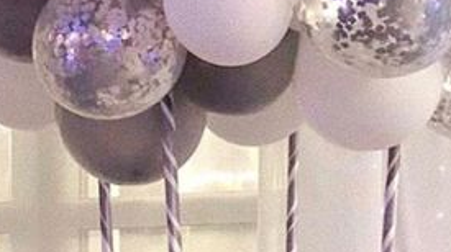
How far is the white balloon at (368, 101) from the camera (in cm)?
208.0
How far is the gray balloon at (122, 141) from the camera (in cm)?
224.6
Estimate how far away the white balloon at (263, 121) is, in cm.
238.3
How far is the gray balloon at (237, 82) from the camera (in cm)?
212.7
